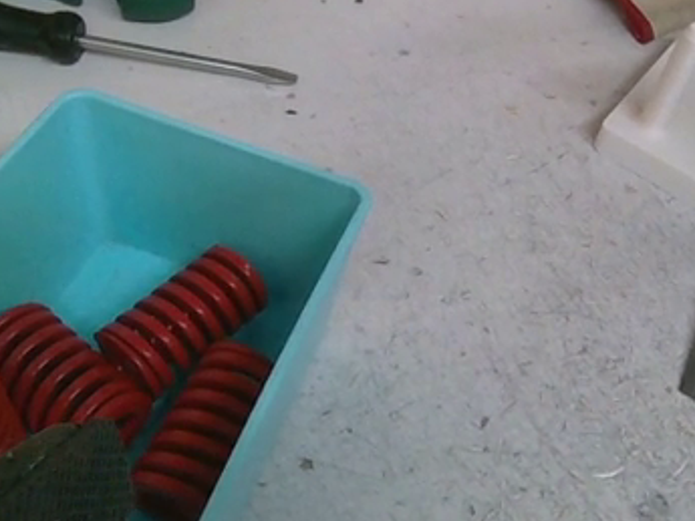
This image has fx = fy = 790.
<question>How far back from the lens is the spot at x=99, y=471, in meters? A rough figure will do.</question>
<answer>0.10m.</answer>
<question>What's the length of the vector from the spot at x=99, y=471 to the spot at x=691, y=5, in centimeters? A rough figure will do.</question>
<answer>46cm.</answer>
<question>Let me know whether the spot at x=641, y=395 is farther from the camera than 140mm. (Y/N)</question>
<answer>Y.</answer>
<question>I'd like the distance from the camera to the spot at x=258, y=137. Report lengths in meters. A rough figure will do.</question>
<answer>0.36m.</answer>
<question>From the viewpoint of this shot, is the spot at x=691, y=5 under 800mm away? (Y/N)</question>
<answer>Y.</answer>
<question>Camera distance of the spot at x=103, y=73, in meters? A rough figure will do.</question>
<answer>0.38m.</answer>
